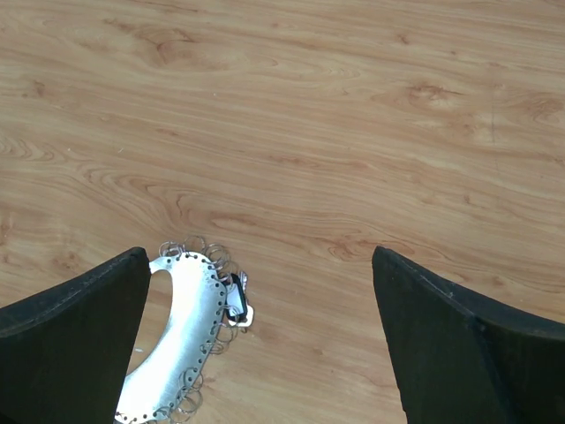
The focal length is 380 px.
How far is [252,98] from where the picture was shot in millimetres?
428

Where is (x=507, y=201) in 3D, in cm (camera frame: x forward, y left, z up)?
(38.5, -22.2, 1.0)

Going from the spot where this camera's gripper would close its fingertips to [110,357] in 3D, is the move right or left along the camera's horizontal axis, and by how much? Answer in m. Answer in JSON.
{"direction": "left", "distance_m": 0.037}

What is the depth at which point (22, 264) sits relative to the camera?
0.40 metres

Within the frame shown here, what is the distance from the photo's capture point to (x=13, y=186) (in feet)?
1.37

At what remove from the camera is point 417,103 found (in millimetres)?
416

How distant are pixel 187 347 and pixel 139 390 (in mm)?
61

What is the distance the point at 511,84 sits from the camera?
1.364ft

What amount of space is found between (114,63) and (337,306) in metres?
0.39

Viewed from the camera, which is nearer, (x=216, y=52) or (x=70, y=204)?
(x=70, y=204)

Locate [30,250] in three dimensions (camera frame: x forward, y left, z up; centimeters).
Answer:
(39.8, 27.7, -4.2)

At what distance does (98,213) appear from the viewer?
0.41 meters

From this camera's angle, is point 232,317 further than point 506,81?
No

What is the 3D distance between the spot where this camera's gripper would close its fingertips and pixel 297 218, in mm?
245

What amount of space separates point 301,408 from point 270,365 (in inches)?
1.84

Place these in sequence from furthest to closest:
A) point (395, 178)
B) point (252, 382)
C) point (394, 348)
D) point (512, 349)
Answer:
1. point (395, 178)
2. point (252, 382)
3. point (394, 348)
4. point (512, 349)

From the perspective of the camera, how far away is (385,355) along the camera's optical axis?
35.7 centimetres

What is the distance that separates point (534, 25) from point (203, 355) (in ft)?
1.64

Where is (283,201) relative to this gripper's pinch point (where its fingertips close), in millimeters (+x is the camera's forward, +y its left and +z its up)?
(248, -15, 28)

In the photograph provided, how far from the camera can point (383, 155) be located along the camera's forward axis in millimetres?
404

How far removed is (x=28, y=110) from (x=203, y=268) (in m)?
0.30

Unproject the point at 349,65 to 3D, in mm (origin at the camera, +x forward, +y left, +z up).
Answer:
(432, -75, 166)

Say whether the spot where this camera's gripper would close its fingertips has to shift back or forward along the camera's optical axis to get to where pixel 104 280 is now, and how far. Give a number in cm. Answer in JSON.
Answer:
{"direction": "back", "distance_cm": 4.3}

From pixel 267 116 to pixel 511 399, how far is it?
0.38m

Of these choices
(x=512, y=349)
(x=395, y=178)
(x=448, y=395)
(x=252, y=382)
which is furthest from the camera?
(x=395, y=178)

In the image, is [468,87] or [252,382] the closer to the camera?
[252,382]

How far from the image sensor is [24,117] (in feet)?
1.44
